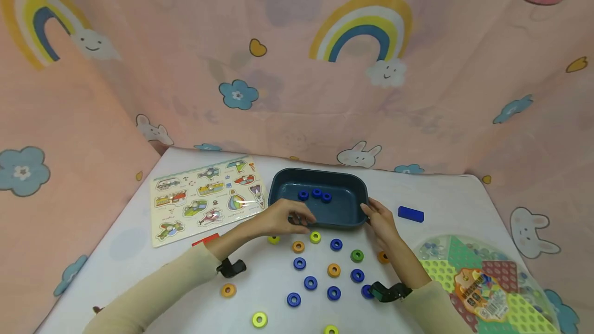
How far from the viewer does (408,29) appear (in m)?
0.389

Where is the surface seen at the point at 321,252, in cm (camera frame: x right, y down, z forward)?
(6.0, 22.4, 52.1)

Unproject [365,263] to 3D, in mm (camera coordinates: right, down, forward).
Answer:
(161, 248, 507)

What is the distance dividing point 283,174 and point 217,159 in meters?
0.241

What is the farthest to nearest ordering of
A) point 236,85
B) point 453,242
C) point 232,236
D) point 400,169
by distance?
point 400,169
point 453,242
point 236,85
point 232,236

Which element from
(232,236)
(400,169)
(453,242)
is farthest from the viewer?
(400,169)

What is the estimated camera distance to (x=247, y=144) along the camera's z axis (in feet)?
2.124

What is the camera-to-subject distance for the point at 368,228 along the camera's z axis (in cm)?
56.8

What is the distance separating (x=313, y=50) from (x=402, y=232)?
0.512 meters

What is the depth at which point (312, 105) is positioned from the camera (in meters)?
0.492

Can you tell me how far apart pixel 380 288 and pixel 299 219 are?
21.1 cm

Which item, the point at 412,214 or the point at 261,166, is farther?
the point at 261,166

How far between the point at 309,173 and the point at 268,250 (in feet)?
0.810

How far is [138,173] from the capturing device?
613mm

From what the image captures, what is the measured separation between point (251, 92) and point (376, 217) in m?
0.406

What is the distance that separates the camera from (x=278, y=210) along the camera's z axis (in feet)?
1.342

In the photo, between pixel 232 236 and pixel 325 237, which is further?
pixel 325 237

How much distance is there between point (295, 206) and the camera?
42.4 cm

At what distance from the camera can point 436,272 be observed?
486 millimetres

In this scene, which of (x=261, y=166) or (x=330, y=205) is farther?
(x=261, y=166)

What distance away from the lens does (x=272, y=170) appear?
675 millimetres

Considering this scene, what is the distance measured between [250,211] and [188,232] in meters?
0.157

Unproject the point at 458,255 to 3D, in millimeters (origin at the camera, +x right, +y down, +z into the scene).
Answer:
(383, 228, 515)
